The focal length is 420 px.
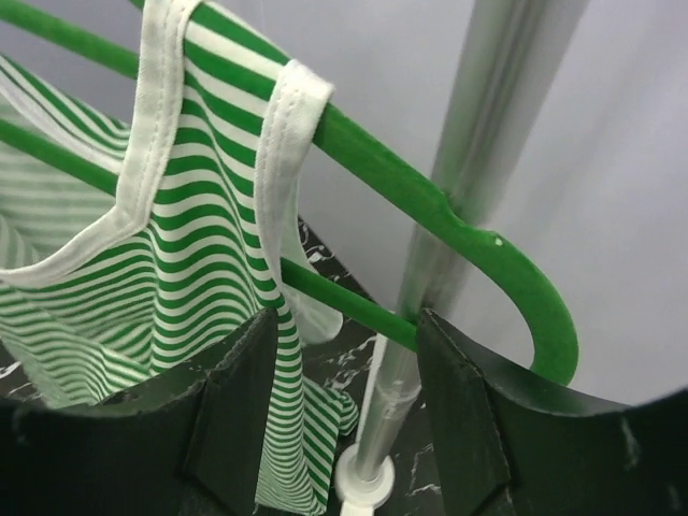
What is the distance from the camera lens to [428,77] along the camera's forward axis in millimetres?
317

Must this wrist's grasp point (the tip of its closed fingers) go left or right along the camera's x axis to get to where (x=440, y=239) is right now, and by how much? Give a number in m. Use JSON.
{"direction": "right", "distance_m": 0.026}

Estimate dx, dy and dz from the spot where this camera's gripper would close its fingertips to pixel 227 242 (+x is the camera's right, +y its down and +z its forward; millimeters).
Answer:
(-42, -27, 2)

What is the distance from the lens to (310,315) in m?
0.170

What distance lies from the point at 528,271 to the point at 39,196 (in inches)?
7.54

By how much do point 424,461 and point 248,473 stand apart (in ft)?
1.251

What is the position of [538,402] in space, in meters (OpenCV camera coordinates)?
(0.031, 0.023, 0.068)

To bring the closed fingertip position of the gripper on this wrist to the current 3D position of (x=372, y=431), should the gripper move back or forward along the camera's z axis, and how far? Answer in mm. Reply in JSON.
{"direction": "forward", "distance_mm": 121}

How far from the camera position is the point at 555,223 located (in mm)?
285

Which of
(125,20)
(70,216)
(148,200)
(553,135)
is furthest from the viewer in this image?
(125,20)

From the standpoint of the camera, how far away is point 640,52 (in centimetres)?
20.3

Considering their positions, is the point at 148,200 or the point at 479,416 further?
the point at 148,200

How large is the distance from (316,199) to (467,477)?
1.667 feet

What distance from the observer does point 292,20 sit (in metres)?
0.420

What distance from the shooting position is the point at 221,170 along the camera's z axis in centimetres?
12.7

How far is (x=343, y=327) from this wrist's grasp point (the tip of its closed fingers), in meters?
0.388

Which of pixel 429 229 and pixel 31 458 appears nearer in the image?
pixel 31 458

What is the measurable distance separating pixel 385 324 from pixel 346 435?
0.341 m

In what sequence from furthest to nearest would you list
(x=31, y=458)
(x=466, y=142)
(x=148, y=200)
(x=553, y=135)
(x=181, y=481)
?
1. (x=553, y=135)
2. (x=148, y=200)
3. (x=466, y=142)
4. (x=181, y=481)
5. (x=31, y=458)

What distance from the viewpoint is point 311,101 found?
0.314 feet

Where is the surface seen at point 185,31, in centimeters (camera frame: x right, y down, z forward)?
(-3.9, -5.6, 10.1)

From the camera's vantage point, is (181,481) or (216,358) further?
(216,358)

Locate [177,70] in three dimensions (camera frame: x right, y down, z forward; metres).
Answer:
(-0.044, -0.050, 0.108)

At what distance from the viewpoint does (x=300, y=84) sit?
9.6 cm

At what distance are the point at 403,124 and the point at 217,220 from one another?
0.849 ft

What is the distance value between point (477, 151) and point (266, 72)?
53 millimetres

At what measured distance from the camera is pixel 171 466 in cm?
6.4
